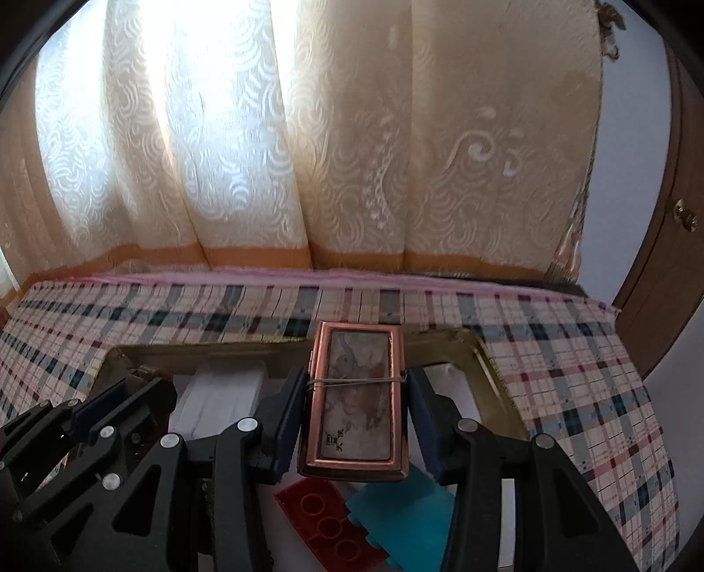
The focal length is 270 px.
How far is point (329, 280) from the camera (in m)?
0.289
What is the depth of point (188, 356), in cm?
16.9
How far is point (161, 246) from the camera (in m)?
0.289
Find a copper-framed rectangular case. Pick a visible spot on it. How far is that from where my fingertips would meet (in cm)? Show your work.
Where the fingertips would meet: pixel (357, 378), depth ≈ 12.9 cm
Copper-framed rectangular case: pixel (311, 461), depth ≈ 8.9 cm
Forward = object depth - fingertip depth = 8.9 - 12.9 = -4.0 cm
Right of the fingertips ≈ -1.8 cm
Down from the fingertips ≈ 2.4 cm
Total distance = √(forward² + right² + down²) = √((-4.0)² + (-1.8)² + 2.4²) = 5.0 cm
